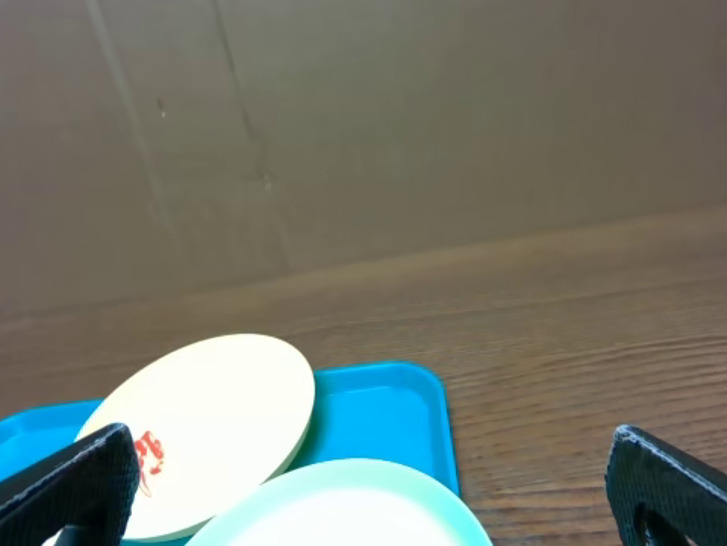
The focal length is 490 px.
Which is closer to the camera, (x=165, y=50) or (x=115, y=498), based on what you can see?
(x=115, y=498)

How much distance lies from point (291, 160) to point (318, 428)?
34.7cm

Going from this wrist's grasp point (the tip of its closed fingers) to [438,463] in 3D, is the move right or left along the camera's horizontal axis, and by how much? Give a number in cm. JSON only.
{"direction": "right", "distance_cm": 4.7}

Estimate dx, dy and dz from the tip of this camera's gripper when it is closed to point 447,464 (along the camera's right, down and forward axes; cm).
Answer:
(5.1, 8.3, 20.5)

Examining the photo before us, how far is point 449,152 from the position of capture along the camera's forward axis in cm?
58.4

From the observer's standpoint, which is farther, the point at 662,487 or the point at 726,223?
the point at 726,223

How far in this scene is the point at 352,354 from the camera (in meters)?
0.455

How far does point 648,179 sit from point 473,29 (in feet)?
0.907

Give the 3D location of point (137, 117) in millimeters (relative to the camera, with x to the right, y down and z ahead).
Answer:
(-272, -187, 592)

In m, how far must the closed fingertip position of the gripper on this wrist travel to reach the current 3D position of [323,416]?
0.298

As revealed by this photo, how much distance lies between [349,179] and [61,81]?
35.8 centimetres

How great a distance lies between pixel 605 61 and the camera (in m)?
0.532

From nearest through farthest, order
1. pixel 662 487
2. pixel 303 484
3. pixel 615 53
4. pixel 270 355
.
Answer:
pixel 662 487, pixel 303 484, pixel 270 355, pixel 615 53

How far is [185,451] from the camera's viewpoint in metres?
0.367

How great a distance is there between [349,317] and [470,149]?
24.8 cm

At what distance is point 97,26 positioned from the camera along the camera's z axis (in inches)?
21.69

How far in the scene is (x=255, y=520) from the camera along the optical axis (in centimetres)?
28.8

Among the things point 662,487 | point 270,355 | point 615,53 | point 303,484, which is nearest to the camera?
point 662,487

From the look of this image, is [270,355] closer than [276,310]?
Yes

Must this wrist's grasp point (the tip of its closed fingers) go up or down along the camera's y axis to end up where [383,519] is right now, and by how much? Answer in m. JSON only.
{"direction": "down", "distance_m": 0.106}

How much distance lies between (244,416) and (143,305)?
350 millimetres

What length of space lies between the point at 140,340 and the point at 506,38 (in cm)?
53.4

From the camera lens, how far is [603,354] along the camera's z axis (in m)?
0.381

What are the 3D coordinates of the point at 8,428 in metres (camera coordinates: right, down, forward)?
(-0.317, 0.139, 0.440)

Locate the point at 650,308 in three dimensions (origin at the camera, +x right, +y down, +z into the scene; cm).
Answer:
(24.9, 3.1, 42.1)

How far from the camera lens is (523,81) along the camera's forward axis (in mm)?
546

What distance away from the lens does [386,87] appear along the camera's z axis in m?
0.559
